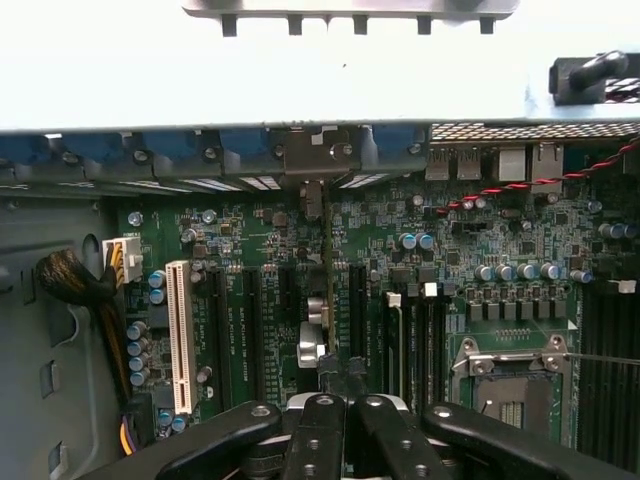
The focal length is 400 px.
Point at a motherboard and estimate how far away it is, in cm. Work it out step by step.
Position in the image: (456, 302)
Edges: (125, 288), (582, 297)
Apparent span = sqrt((582 - 125)^2 + (297 - 288)^2) = 457 px
Real span ≈ 27.5 cm
Distance from the camera = focal length * real span / apparent span = 400 * 27.5 / 457 = 24.1 cm
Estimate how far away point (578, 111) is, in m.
0.080
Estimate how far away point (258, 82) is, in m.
0.076
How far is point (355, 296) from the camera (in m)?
0.228
